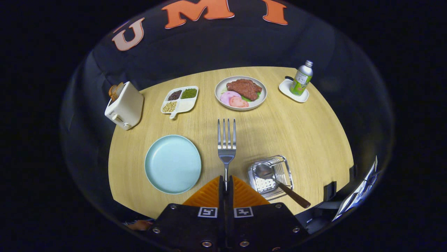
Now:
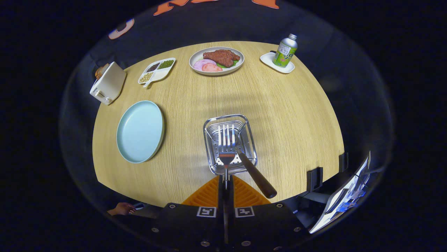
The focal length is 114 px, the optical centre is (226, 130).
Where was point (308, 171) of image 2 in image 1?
[324, 186]
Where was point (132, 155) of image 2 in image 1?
[166, 186]
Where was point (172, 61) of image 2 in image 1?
[195, 90]
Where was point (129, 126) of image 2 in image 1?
[160, 159]
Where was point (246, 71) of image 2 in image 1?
[269, 104]
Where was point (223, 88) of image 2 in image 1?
[252, 123]
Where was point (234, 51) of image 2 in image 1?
[255, 82]
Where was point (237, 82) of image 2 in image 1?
[263, 117]
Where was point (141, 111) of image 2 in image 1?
[172, 145]
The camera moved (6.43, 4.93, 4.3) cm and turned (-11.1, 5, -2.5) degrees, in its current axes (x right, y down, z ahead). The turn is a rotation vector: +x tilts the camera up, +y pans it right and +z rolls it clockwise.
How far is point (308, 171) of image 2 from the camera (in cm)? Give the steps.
Same point in image 1: (324, 186)
Lens distortion: too large to triangulate
Depth ≈ 23.8 cm
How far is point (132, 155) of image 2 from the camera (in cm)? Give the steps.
Same point in image 1: (166, 186)
Lens distortion: too large to triangulate
Depth ≈ 25.3 cm
